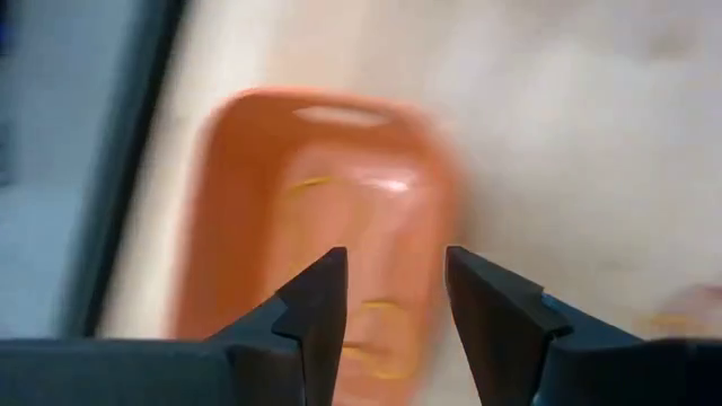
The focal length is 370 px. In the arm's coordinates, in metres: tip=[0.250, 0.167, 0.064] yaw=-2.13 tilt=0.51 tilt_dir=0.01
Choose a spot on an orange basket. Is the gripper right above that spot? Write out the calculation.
Orange basket: pixel (327, 214)
Spot straight below the gripper: (427, 257)
Offset right in the image: about -0.051 m
Offset up in the image: about 0.021 m
Image right, in the arm's axes = (cos(yaw), sin(yaw)) = (cos(-2.13), sin(-2.13)) = (-0.531, -0.848)
Image up, in the arm's axes = (-sin(yaw), cos(yaw)) = (0.848, -0.531)
Move = offset right * image right + offset up * image up = -0.051 * (-0.531, -0.848) + 0.021 * (0.848, -0.531) = (0.045, 0.032) m
New position = tip + move = (0.250, 0.167) + (0.045, 0.032) = (0.295, 0.199) m
Distance to move = sqrt(0.045^2 + 0.032^2) = 0.055 m
Lined up (within 0.02 m)? 0.055 >= 0.02, so no
